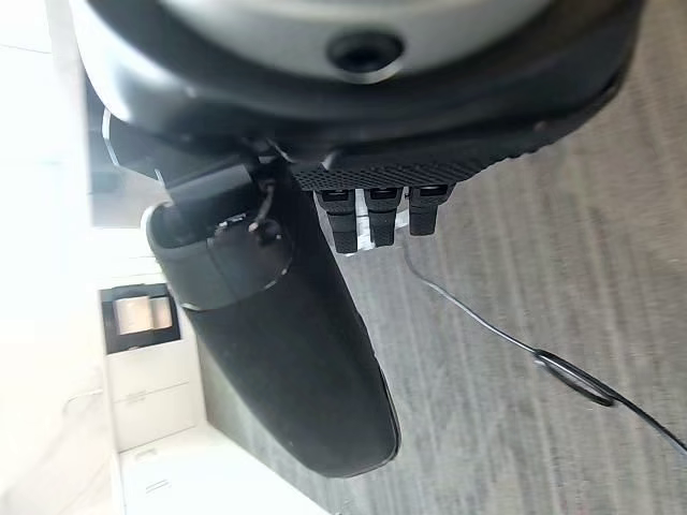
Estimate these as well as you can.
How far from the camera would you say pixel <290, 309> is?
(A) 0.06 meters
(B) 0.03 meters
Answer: (A)
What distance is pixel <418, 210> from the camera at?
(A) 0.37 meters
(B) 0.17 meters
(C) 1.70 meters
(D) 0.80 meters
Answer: (B)
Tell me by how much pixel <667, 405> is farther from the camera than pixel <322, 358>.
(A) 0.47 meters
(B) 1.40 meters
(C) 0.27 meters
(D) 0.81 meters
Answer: (A)
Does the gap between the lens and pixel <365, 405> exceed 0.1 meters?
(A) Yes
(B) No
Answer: (B)
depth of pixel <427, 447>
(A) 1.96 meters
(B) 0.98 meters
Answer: (B)
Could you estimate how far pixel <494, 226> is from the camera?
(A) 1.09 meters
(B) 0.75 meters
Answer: (B)
